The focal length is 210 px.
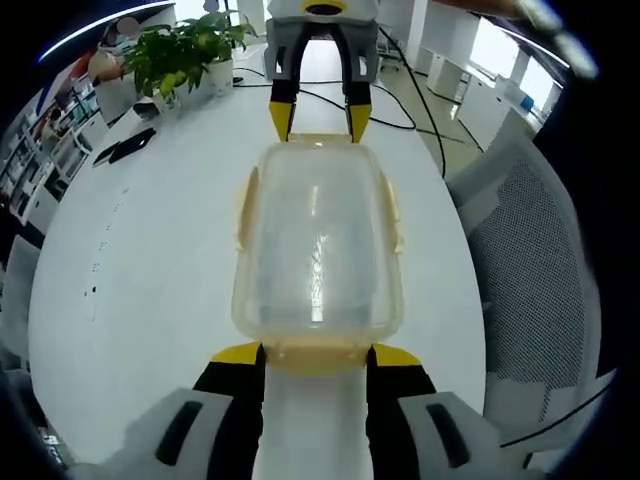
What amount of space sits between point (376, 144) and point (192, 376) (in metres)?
0.43

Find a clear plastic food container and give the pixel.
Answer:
(318, 240)

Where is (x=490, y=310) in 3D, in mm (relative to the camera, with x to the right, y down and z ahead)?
(254, 92, 221)

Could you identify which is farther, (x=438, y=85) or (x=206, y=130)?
(x=438, y=85)

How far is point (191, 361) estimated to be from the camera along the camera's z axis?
0.570 ft

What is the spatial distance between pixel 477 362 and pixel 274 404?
23.7cm

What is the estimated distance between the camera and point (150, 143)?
35.8cm

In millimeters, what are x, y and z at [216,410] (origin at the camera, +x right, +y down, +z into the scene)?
(-33, 54, 48)

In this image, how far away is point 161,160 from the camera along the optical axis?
31.9cm

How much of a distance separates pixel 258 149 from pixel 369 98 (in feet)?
0.72

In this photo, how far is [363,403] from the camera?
6.37 inches

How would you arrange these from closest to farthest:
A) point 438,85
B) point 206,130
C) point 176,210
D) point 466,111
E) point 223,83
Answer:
point 176,210
point 206,130
point 223,83
point 466,111
point 438,85

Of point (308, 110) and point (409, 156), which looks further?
point (308, 110)

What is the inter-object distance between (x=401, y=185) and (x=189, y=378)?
1.213ft

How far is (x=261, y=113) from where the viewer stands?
0.38 meters

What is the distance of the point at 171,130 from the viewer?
37.4cm

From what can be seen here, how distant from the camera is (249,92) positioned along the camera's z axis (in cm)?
44.4

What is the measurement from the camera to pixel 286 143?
6.86 inches

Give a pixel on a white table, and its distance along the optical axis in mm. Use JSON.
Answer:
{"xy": [140, 250], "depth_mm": 230}
